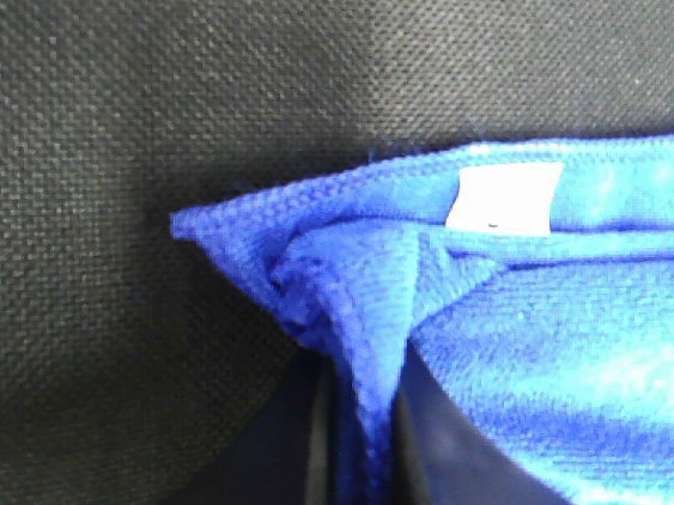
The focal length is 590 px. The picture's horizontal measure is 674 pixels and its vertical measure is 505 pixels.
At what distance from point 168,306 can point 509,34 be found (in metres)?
0.093

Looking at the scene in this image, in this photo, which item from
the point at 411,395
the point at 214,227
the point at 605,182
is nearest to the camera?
the point at 411,395

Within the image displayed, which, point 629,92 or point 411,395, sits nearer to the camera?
point 411,395

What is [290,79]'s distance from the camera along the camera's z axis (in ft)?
0.382

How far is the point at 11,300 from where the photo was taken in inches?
4.35

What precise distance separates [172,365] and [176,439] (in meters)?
0.015

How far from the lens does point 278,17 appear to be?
11.4cm

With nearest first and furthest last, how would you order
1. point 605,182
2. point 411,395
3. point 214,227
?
point 411,395 → point 214,227 → point 605,182

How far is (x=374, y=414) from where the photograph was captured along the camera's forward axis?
8.5cm

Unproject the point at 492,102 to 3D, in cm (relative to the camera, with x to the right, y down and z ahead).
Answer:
(3.5, -3.3, 12.9)

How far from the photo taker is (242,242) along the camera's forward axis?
0.375 ft

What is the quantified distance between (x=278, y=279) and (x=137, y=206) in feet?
0.099

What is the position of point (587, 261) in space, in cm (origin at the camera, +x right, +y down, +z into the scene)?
(6.0, 0.2, 14.1)

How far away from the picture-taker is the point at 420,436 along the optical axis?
0.265 ft

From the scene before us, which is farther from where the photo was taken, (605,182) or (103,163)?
(605,182)

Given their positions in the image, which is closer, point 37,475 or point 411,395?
point 411,395

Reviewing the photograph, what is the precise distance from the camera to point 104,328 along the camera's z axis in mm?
116

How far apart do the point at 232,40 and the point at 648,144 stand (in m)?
0.099

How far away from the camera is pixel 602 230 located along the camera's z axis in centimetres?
14.1

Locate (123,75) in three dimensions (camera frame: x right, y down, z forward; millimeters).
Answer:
(-39, -32, 108)

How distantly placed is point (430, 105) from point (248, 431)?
77mm

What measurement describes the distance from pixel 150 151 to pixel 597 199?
100 millimetres

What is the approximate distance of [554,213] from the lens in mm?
136
